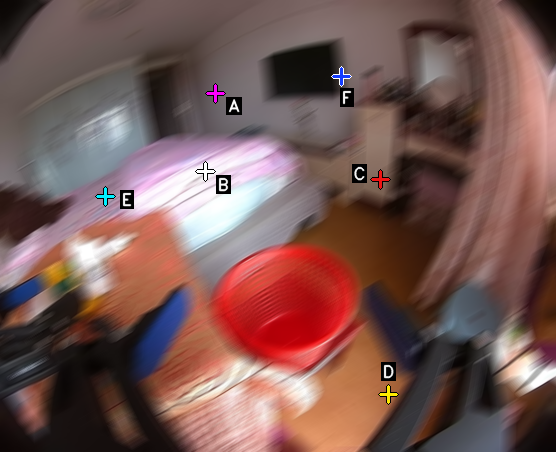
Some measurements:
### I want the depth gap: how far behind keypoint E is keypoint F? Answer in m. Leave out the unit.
0.36

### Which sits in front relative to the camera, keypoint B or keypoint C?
keypoint B

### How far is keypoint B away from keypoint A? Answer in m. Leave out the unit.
2.86

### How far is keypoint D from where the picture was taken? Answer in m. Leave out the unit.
0.50

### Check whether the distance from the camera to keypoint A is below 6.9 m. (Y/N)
Y

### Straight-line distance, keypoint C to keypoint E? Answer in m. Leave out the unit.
1.86

